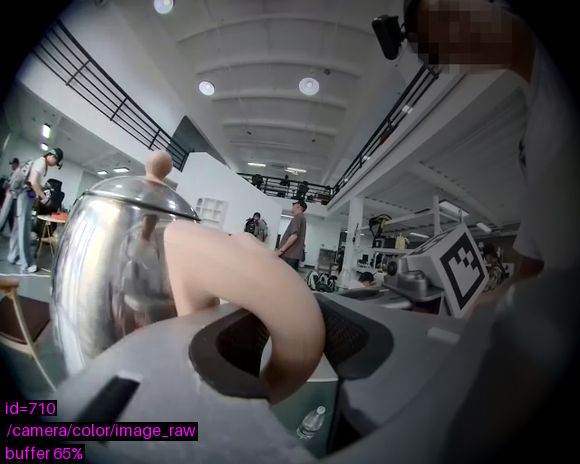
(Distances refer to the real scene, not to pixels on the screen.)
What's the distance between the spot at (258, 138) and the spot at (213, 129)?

Straight line: 7 ft.

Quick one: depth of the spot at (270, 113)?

The depth is 15 ft.

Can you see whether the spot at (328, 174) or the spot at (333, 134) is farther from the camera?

It's the spot at (328, 174).

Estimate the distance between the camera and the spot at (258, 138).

The depth is 20 ft.

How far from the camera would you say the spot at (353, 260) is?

Its depth is about 9 ft.

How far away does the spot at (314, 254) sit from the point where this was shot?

19 ft, roughly.

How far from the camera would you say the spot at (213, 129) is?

Somewhere near 15 ft.

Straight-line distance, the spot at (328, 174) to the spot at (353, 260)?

Around 18 ft.

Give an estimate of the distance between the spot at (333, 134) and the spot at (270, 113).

Looks like 9 ft.

